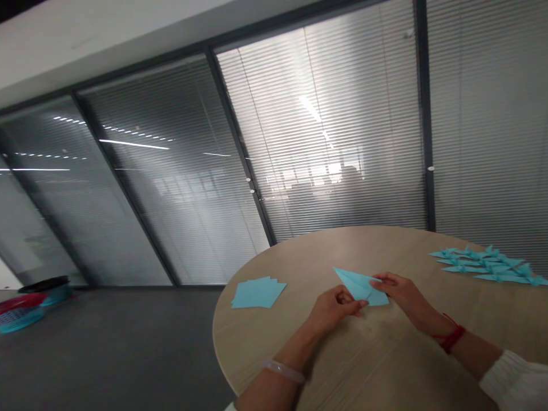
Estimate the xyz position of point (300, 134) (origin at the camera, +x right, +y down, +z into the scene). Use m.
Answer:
(0.169, -0.582, 1.111)

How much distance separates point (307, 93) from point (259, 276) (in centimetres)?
125.0

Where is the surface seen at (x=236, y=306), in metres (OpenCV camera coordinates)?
(-0.094, 0.351, 0.508)

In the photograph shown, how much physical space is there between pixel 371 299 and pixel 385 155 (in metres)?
1.015

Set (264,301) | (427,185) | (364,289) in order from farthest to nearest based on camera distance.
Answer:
(427,185) → (264,301) → (364,289)

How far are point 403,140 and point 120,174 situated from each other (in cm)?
213.0

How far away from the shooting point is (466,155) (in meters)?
0.827

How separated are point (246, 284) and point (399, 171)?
3.564ft

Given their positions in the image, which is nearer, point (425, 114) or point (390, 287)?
point (390, 287)

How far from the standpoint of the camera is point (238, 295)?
549mm

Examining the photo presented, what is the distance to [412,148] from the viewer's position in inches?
35.89

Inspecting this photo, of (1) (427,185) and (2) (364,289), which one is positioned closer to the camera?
(2) (364,289)

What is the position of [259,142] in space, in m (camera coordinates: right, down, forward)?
(-0.083, -0.543, 1.241)

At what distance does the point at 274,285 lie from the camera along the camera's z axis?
0.555 meters

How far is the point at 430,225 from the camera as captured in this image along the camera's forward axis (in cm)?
97.1

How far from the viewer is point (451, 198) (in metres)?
0.891

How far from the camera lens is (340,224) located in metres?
1.171

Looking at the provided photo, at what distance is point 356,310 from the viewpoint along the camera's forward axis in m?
0.324

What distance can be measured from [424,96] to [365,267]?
1.121 meters

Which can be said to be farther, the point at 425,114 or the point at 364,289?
the point at 425,114

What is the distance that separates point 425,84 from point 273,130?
856 mm

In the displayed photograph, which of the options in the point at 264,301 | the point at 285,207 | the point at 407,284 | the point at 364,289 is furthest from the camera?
the point at 285,207

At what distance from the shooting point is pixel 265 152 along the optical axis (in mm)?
1245
